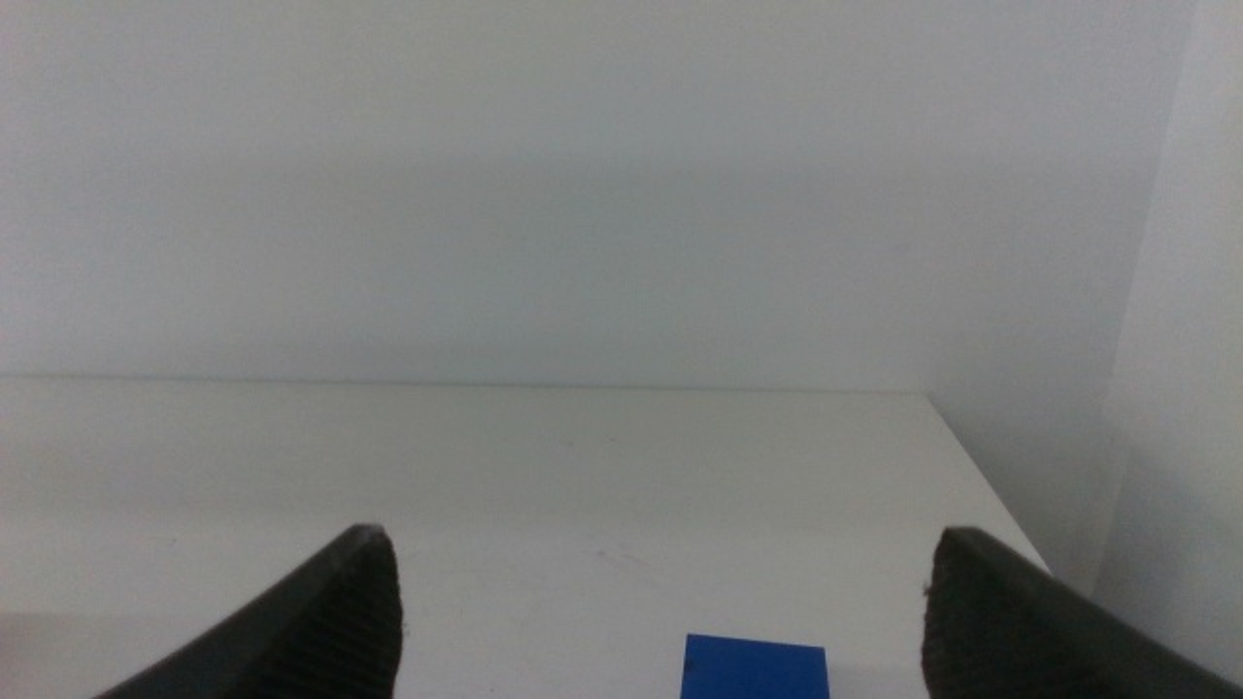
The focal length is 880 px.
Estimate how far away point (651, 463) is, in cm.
55.6
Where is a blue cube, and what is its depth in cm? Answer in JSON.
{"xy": [756, 666], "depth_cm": 32.8}
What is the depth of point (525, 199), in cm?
62.1
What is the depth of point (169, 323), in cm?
66.9
